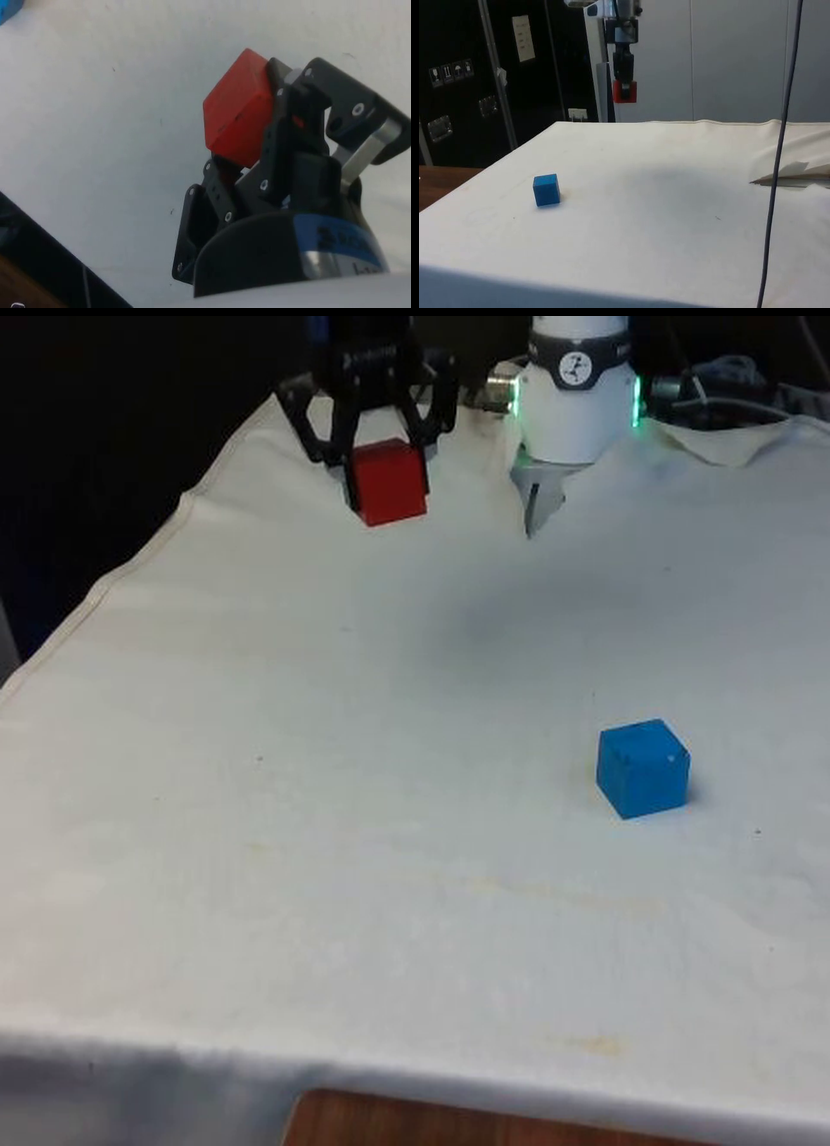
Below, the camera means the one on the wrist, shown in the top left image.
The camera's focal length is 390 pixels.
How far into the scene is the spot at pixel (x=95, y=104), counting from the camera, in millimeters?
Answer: 481 mm.
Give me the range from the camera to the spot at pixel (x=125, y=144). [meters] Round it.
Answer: 0.52 m.
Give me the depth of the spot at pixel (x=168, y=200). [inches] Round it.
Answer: 23 in.
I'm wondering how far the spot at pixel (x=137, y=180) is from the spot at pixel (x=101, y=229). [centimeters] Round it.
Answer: 14 cm.
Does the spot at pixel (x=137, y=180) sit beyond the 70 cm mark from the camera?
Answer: No.
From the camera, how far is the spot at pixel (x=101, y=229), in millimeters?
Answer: 650 mm.
